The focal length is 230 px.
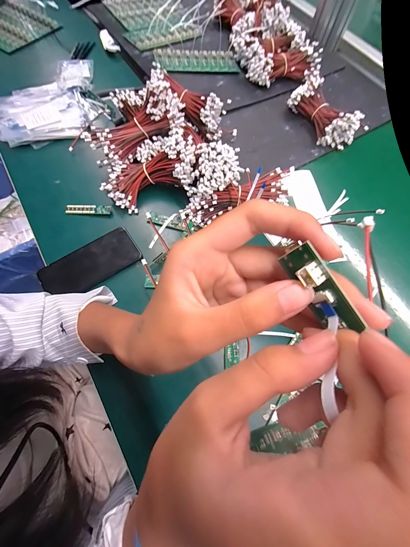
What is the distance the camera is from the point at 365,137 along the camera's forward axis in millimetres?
520

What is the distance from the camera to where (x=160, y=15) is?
0.53 meters

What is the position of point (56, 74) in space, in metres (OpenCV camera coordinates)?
(-0.340, -0.455, 0.529)

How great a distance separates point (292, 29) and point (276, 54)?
0.158 feet

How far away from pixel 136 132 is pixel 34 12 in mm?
559

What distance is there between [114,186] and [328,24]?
0.72 metres

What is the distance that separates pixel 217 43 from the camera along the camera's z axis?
23.78 inches

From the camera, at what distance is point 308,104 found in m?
0.50

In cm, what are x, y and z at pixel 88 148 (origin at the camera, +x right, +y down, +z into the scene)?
(-23.7, -25.4, 47.1)

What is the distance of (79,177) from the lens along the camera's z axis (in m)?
0.44

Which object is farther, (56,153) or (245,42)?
(245,42)

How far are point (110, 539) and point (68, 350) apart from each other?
0.17 meters

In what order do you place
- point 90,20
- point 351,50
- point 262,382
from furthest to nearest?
1. point 351,50
2. point 90,20
3. point 262,382

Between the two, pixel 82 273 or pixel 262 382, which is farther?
pixel 82 273

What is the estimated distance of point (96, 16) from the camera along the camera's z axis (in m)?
0.61

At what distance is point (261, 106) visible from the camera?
0.52 metres

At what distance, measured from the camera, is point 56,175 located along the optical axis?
0.45m

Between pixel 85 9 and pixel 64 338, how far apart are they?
851 millimetres

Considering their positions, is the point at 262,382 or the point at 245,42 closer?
the point at 262,382

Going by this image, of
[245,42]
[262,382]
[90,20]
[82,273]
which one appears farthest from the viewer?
[90,20]

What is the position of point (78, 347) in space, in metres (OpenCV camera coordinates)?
(-0.132, 0.078, 0.242)

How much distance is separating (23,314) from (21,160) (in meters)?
0.38

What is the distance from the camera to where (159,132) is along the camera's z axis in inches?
16.68
